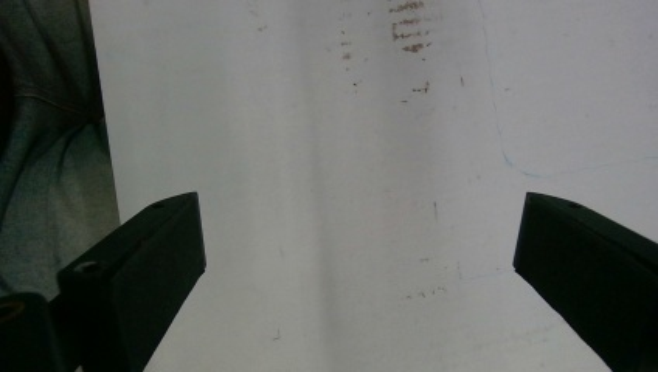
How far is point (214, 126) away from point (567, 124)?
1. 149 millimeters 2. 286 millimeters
2
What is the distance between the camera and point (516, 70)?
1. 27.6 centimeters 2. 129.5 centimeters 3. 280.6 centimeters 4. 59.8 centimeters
1
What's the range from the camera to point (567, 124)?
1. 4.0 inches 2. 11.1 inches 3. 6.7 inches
2
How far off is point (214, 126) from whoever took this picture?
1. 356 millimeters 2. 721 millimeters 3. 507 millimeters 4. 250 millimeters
4
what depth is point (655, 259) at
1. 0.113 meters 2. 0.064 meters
2
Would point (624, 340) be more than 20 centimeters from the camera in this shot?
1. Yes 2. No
2
